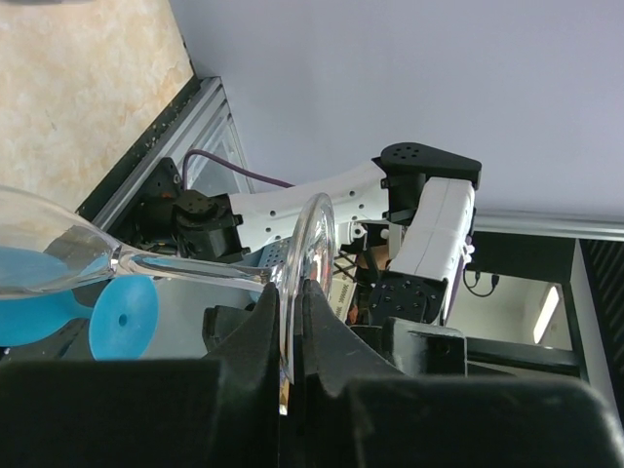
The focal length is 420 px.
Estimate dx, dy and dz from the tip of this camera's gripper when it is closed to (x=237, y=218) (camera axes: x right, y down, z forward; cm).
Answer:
(-8.4, -3.7, 35.4)

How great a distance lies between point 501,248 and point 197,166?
0.676 metres

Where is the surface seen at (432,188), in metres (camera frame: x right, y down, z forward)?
(0.137, -0.052, 0.489)

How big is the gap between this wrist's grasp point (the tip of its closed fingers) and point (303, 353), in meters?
0.064

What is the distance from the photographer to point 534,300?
4161 mm

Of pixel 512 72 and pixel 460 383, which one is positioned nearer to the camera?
pixel 460 383

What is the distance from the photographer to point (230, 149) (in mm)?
808

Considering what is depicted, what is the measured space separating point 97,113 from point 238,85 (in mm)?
318

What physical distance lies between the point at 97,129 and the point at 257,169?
16.85 inches

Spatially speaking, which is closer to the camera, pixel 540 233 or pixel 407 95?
pixel 407 95

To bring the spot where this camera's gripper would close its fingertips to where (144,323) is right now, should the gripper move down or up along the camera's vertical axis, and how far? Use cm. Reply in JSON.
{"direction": "down", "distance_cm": 5.3}

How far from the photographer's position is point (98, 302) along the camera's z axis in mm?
285

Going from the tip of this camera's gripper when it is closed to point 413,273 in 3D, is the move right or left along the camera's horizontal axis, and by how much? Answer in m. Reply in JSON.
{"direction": "right", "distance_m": 0.095}

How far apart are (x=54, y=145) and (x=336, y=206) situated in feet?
1.052

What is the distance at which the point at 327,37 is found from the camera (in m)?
0.650

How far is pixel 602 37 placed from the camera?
1.840ft

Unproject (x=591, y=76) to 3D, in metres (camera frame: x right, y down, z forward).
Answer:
(0.388, -0.219, 0.597)

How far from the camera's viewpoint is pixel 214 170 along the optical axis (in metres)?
0.762

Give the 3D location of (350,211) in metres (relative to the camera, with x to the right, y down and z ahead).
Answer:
(0.047, -0.029, 0.530)

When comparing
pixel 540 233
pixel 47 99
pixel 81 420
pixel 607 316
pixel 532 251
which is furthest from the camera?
pixel 607 316

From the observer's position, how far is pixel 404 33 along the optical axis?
0.617 m

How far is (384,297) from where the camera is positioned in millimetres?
349

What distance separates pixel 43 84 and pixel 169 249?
0.234 m

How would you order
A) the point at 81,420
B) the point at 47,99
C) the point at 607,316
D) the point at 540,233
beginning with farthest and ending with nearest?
1. the point at 607,316
2. the point at 540,233
3. the point at 47,99
4. the point at 81,420

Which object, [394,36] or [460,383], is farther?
[394,36]

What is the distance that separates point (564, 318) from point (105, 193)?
4372 millimetres

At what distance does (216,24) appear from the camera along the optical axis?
2.218 feet
